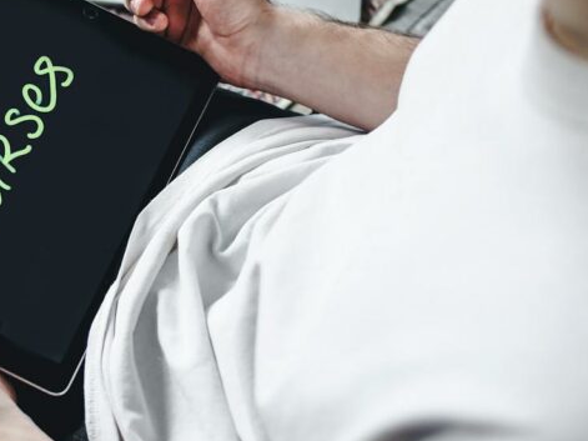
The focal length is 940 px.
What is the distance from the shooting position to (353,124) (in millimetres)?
934

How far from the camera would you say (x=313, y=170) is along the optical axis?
799 mm

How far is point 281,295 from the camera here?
64 cm

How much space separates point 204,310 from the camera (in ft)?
2.34

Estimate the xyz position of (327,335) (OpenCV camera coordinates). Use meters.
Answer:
(0.02, 0.07, 0.56)

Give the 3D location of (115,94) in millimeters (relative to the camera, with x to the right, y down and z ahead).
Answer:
(-168, -119, 869)

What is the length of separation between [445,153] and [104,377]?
1.10 feet

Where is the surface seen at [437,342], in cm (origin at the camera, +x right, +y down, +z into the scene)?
(7, 6, 50)

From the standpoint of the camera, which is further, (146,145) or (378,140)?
(146,145)

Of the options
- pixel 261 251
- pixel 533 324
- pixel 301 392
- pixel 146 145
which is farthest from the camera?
pixel 146 145

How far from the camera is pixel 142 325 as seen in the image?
752 mm

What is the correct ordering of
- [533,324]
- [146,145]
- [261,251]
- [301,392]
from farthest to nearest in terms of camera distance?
[146,145]
[261,251]
[301,392]
[533,324]

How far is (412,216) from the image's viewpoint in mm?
555

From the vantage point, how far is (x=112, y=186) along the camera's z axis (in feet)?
2.72

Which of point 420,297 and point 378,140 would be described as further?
point 378,140

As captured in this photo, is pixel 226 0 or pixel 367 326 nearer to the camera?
pixel 367 326

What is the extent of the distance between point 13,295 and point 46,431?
130 millimetres

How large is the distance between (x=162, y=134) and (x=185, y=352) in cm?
26

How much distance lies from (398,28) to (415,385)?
3.16 feet

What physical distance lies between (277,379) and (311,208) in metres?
0.14

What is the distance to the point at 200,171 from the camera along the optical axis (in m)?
0.83

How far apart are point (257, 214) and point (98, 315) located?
155mm

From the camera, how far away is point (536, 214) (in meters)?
0.49
